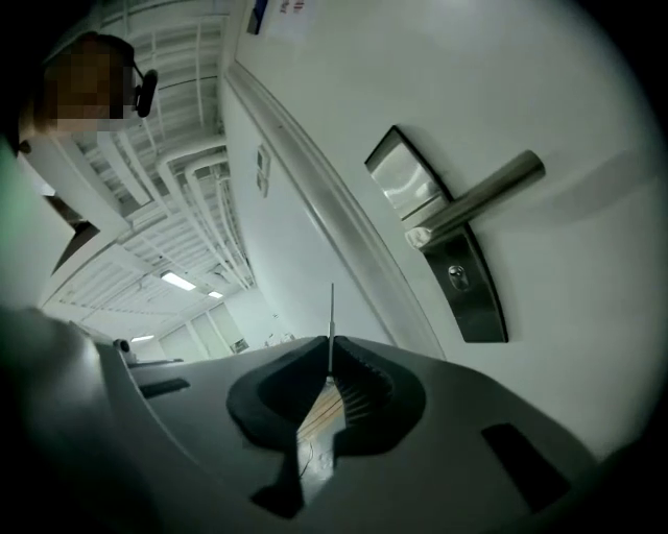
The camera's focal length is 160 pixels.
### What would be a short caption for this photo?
Gripper near a metal door handle

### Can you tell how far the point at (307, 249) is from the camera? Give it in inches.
20.2 inches

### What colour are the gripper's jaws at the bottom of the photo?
Black

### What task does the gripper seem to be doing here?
Opening or closing a door

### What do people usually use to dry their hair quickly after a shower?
A hair dryer

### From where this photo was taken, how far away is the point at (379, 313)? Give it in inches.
12.7 inches

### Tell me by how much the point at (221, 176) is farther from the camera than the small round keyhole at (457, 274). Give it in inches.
36.0 inches

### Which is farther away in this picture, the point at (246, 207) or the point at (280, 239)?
The point at (246, 207)

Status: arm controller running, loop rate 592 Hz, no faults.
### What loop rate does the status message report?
The status message reports a loop rate of 592 Hz.

